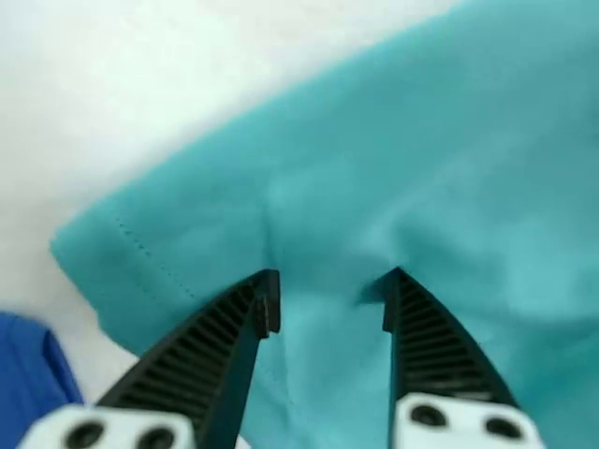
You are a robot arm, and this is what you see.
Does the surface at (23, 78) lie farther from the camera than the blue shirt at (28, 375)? no
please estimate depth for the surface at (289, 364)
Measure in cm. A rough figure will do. 13 cm
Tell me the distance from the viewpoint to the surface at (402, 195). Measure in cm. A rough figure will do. 11 cm
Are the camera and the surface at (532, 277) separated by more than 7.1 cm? yes
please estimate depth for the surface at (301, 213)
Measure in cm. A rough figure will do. 11 cm
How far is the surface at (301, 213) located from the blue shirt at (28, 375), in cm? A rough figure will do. 10 cm
